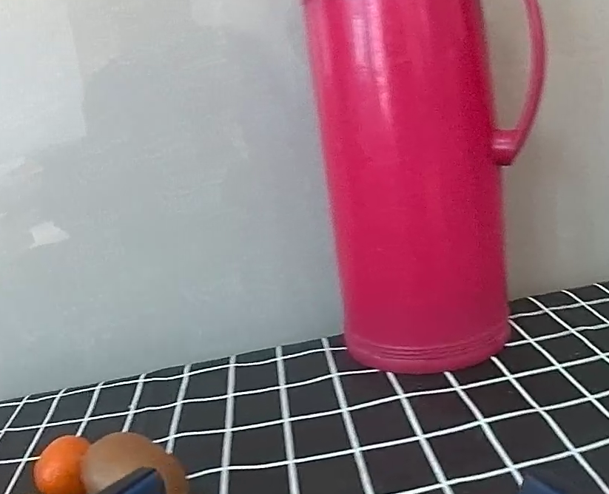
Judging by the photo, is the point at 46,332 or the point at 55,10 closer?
the point at 55,10

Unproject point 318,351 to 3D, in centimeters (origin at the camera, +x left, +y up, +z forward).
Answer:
(-1.1, -8.5, 44.2)

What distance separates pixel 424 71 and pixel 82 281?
0.333 metres

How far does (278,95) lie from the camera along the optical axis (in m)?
0.453

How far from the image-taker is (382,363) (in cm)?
39.1

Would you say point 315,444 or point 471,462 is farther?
point 315,444

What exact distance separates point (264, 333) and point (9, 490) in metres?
0.261

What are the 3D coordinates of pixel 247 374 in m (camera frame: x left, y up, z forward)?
(0.045, -0.099, 0.421)

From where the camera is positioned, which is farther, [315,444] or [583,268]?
[583,268]

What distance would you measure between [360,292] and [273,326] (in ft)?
0.388

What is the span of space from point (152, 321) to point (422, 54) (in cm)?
31.7

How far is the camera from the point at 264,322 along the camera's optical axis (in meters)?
0.489

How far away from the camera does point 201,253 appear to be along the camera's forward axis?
18.63 inches

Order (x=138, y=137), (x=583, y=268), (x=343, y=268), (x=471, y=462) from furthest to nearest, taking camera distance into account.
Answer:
(x=583, y=268) > (x=138, y=137) > (x=343, y=268) > (x=471, y=462)

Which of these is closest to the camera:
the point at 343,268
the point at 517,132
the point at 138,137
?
the point at 517,132

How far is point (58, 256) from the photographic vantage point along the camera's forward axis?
461 millimetres

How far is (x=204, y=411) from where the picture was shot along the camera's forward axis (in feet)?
1.223

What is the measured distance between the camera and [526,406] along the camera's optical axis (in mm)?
315

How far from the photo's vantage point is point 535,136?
1.565ft

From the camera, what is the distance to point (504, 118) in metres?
0.471

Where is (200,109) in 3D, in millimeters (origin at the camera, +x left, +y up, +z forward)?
(87, 117, 449)

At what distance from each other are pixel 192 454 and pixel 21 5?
40.5 centimetres

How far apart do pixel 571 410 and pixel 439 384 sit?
0.312ft
